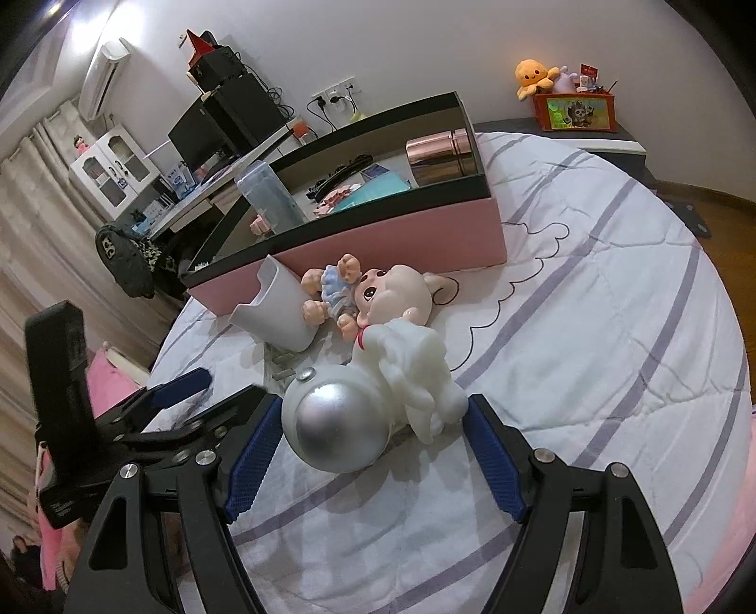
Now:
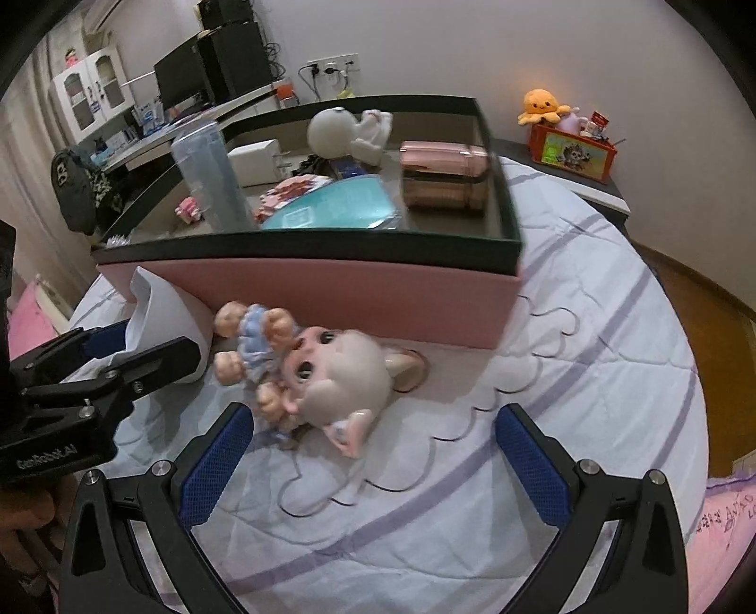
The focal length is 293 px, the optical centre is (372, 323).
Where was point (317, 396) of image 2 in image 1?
[380, 303]
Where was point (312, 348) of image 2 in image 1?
[372, 278]
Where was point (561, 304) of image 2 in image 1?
[553, 221]
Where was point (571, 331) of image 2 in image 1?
[564, 235]
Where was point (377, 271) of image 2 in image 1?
[402, 221]
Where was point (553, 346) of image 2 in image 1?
[551, 250]
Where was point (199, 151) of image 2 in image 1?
[259, 184]
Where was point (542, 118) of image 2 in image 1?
[537, 87]
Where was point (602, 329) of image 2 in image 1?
[591, 229]
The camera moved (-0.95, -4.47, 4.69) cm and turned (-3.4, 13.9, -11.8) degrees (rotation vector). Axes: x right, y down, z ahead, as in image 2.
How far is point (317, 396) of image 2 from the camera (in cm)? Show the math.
Match in image 1: (380, 303)
Lens distortion: small
Corrected for the turn = (380, 303) rotated by (3.4, -13.9, 11.8) degrees = (314, 280)
Shift in y = 280 - 396 = -116 px
Pixels from centre = 280 - 323 = -43 px
Depth = (focal length * move down - pixels from centre * move ahead) / shift = (293 * (-4.47) - (-43) * 4.69) / (-116) = (-1309.71 - (-201.67)) / (-116) = -1108.04 / (-116) = 9.6 cm
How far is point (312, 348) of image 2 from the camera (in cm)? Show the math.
Match in image 1: (372, 278)
Lens distortion: small
Corrected for the turn = (372, 278) rotated by (3.4, -13.9, 11.8) degrees = (311, 252)
Shift in y = 252 - 348 = -96 px
Pixels from centre = 252 - 323 = -71 px
Depth = (focal length * move down - pixels from centre * move ahead) / shift = (293 * (-4.47) - (-71) * 4.69) / (-96) = (-1309.71 - (-332.99)) / (-96) = -976.72 / (-96) = 10.2 cm
